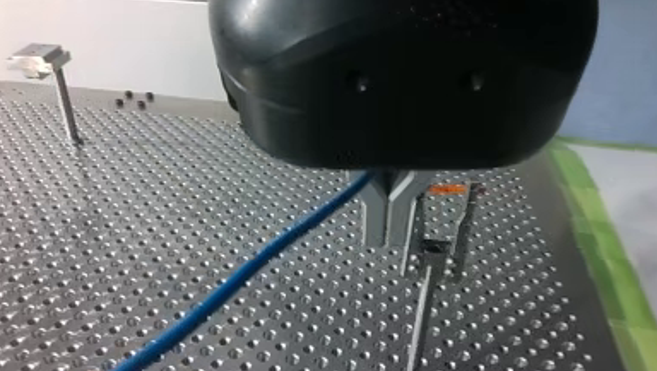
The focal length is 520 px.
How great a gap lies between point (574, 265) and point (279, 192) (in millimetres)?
291

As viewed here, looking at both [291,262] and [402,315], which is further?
[291,262]

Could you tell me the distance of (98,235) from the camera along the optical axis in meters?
0.470

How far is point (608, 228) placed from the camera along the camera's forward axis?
0.513 meters

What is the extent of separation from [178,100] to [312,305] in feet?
1.447

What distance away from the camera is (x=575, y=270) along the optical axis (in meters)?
0.451

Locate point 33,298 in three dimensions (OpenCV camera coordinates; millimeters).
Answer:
(-223, 86, 400)

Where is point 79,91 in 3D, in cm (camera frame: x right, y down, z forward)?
(-34.7, -13.1, 74.7)

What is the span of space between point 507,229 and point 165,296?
1.050ft

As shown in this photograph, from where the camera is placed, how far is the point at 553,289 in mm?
429

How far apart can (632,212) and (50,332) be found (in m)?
0.552

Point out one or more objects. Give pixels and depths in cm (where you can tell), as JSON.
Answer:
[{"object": "blue cable", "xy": [236, 282]}, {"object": "clip", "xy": [423, 294], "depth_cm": 28.4}]

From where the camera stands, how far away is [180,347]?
0.364 meters

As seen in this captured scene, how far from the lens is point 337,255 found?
461mm

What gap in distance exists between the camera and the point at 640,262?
1.540 feet

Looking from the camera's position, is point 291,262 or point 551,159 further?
point 551,159

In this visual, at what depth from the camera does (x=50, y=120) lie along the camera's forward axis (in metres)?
0.665

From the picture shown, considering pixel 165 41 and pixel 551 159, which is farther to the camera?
pixel 165 41
